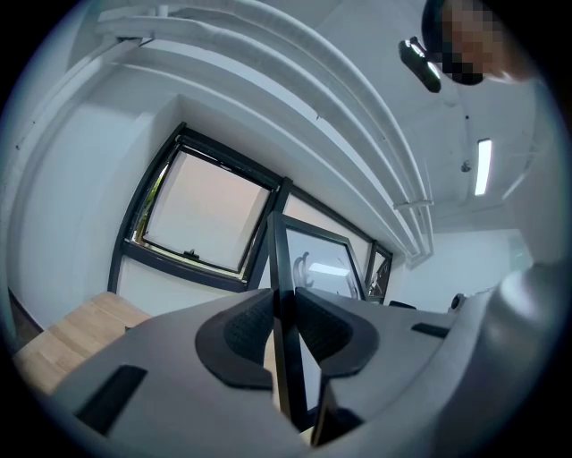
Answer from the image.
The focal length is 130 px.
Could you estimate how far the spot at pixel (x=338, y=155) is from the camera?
90.4 centimetres
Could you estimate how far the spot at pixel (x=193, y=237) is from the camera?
85.5 centimetres
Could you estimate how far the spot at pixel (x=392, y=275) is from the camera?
208.1 centimetres
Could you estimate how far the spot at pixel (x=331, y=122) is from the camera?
66.9 centimetres
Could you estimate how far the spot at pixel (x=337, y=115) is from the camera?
61.8 centimetres
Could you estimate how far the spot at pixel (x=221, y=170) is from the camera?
90.9 centimetres
